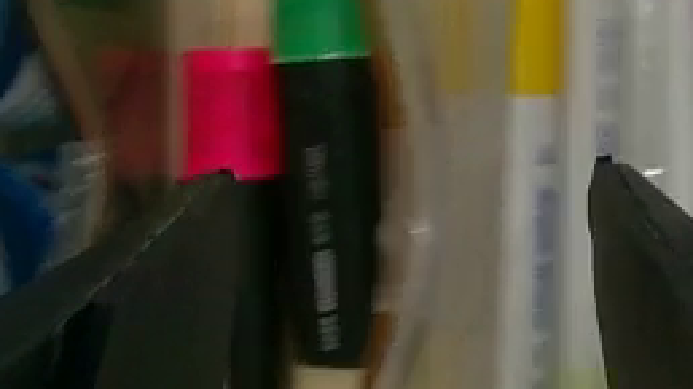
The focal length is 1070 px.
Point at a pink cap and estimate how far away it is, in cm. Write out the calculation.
Position in the image: (226, 84)
Edge pixels: (186, 114), (278, 114)
Size in the image = 278 - 186 = 92 px
Physical size ~ 2.4 cm
Distance from the camera = focal length * physical size / size in the image = 1070 * 2.4 / 92 = 27.9 cm
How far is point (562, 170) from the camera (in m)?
0.239
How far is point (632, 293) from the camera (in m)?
0.114
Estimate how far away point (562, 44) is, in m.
0.239
